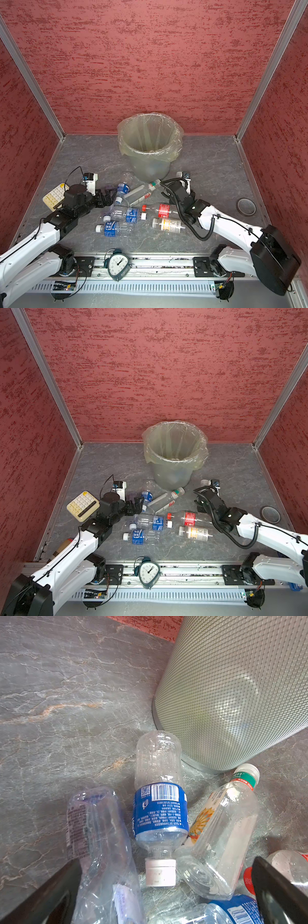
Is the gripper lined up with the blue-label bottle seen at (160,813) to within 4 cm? Yes.
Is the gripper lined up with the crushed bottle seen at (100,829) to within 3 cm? No.
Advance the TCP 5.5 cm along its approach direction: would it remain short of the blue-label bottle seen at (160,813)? Yes.
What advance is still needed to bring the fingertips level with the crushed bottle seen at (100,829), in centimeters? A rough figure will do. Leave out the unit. 5
